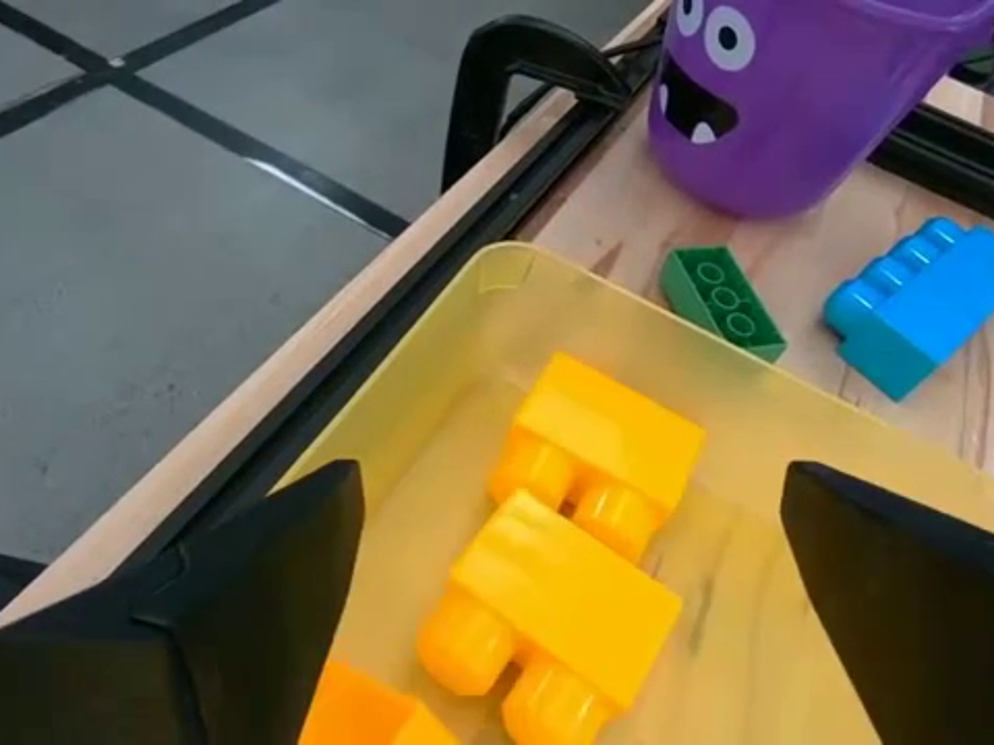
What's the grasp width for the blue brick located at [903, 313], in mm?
54 mm
